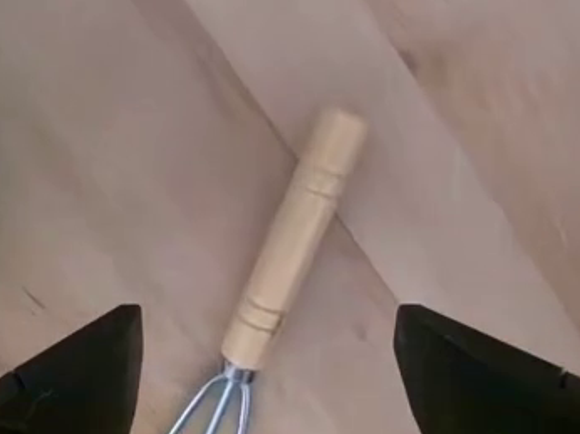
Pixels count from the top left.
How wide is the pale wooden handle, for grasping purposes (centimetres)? 1.6 centimeters
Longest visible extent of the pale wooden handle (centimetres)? 9.0 centimeters
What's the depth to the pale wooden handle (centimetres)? 17.3 centimeters
